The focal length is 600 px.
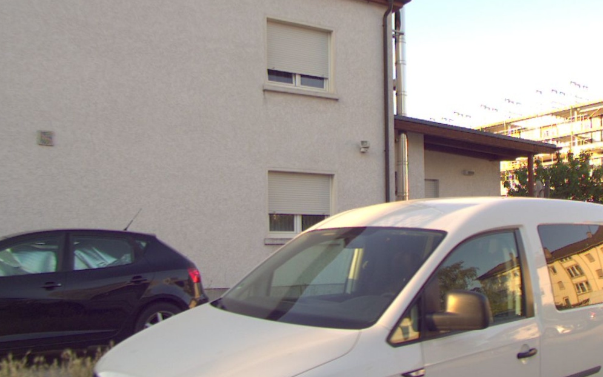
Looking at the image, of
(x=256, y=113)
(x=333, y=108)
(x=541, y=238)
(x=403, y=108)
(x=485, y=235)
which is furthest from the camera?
(x=403, y=108)

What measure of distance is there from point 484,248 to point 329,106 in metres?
7.82

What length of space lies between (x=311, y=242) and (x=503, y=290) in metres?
1.30

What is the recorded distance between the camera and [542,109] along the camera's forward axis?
49.5m

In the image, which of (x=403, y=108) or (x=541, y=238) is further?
(x=403, y=108)

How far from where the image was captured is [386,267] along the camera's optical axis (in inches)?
124

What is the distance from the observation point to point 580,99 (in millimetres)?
46661

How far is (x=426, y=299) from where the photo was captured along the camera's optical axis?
4.34 meters

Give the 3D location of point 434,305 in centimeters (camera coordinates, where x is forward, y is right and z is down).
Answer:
(419, 94, 79)

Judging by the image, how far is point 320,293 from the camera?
132 inches

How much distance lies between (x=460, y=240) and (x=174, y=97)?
7.49 m

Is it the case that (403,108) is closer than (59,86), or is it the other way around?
(59,86)

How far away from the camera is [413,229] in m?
3.58

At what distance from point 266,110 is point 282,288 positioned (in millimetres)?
7182

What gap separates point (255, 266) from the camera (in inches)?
164

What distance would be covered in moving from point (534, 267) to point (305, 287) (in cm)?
141

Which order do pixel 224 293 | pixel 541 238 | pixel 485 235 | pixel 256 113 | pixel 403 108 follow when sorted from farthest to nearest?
1. pixel 403 108
2. pixel 256 113
3. pixel 224 293
4. pixel 541 238
5. pixel 485 235

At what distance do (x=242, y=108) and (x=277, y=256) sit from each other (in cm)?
667

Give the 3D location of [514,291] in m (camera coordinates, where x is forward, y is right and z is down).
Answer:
(3.65, 1.31, 0.61)

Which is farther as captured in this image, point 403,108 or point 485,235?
point 403,108

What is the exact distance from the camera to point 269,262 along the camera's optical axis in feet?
13.4

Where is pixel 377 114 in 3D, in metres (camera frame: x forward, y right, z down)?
(11.92, 1.49, -1.38)

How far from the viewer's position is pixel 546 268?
12.1ft
